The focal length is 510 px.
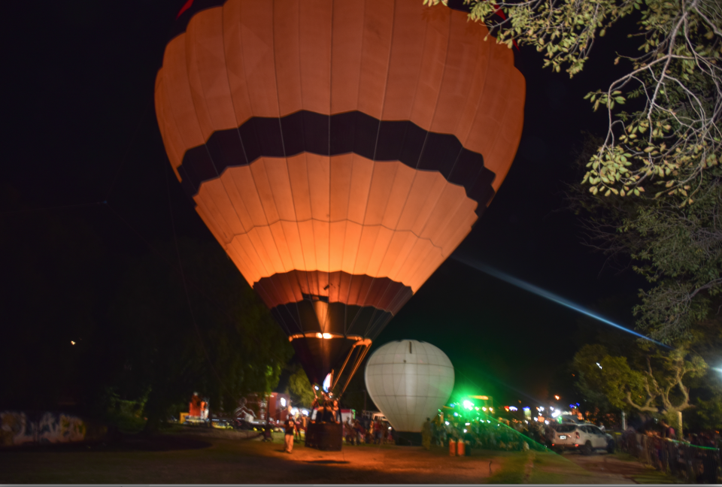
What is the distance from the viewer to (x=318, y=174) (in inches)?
419

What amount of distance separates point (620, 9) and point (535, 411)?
253ft

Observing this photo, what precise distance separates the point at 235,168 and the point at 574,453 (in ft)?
52.9

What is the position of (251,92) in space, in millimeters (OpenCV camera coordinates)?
(-2257, -3125, 10453)

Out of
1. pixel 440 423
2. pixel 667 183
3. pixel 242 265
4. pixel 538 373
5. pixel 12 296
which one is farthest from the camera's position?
pixel 538 373

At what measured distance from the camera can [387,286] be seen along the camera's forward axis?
11812 millimetres

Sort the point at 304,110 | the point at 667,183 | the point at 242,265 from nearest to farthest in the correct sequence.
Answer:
the point at 667,183
the point at 304,110
the point at 242,265

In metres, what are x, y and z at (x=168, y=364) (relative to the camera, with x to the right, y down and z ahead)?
(-6.33, 4.00, 16.70)

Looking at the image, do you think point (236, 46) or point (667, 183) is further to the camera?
point (236, 46)

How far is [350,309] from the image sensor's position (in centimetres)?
1149

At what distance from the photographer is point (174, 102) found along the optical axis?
11789 mm

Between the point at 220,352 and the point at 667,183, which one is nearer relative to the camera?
the point at 667,183

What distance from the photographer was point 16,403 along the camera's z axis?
15.8 meters

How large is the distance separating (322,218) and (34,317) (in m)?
10.3

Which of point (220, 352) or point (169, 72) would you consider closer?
point (169, 72)

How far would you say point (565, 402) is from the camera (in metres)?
62.1

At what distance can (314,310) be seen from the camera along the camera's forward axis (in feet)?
37.3

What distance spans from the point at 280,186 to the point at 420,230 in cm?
329

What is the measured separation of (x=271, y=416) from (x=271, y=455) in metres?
27.3

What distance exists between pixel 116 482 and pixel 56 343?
9296 mm

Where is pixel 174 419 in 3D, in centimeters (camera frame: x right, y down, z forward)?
(-1206, 1143, 3284)

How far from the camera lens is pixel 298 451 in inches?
575

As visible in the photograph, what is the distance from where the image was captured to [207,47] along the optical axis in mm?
10820
